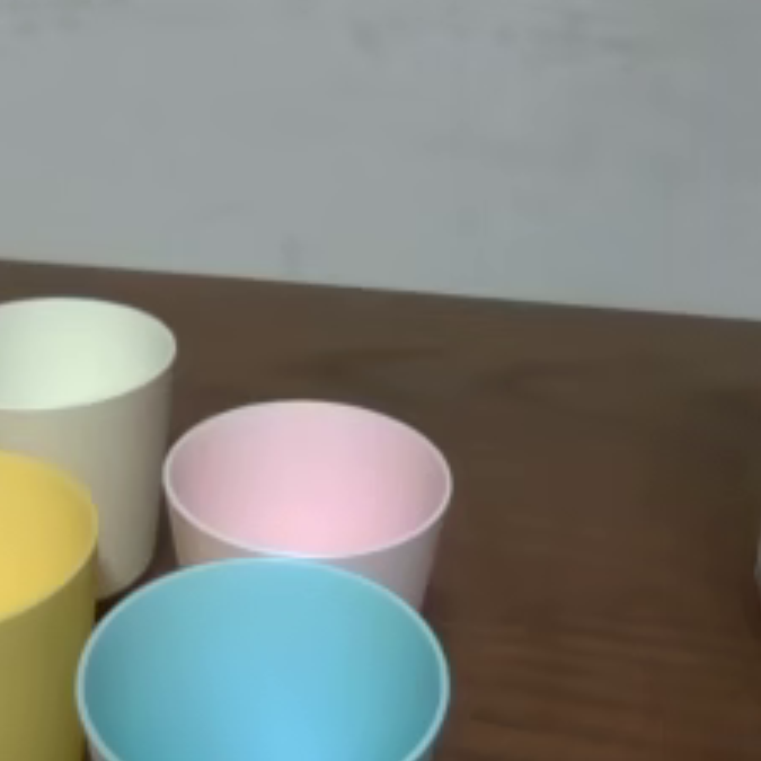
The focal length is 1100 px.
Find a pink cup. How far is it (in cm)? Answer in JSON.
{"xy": [299, 478], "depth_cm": 33.4}
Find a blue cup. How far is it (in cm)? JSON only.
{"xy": [262, 671], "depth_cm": 27.3}
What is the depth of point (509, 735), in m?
0.34
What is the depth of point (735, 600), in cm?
40.2
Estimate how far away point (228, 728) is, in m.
0.28
